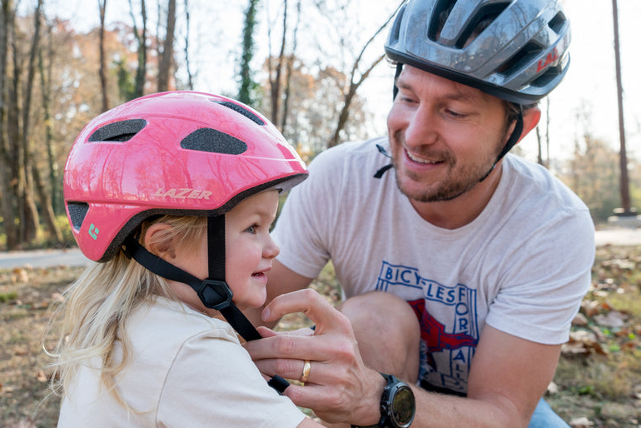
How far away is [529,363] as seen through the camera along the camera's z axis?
219 centimetres

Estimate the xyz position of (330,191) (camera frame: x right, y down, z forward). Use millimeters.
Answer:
(48, -108, 2653)

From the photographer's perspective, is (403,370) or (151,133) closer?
(151,133)

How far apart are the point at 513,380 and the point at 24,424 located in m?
2.78

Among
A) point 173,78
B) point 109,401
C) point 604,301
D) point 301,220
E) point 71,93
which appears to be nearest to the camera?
point 109,401

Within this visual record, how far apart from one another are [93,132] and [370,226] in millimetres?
1327

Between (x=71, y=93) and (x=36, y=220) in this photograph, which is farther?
(x=71, y=93)

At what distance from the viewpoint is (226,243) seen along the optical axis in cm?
163

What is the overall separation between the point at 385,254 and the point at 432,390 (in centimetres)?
69

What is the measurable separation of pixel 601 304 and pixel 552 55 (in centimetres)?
394

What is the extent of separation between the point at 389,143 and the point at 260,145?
1030mm

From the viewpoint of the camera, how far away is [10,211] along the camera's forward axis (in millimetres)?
16122

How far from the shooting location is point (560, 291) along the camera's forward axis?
229 cm

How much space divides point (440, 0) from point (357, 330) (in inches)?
60.1

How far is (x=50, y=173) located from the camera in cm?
2781

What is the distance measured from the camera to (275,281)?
8.31ft

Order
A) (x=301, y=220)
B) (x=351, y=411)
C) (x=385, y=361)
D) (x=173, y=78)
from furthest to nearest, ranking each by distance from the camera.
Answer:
(x=173, y=78) > (x=301, y=220) > (x=385, y=361) > (x=351, y=411)

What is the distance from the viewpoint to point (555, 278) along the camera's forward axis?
7.54 feet

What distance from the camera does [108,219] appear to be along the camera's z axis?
1.62 metres

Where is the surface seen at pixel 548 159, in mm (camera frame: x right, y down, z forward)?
(9542, -2285, 23313)

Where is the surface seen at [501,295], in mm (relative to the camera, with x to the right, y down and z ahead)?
(762, 344, 2318)

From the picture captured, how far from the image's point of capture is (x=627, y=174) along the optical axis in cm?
1766

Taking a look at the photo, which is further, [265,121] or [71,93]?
[71,93]
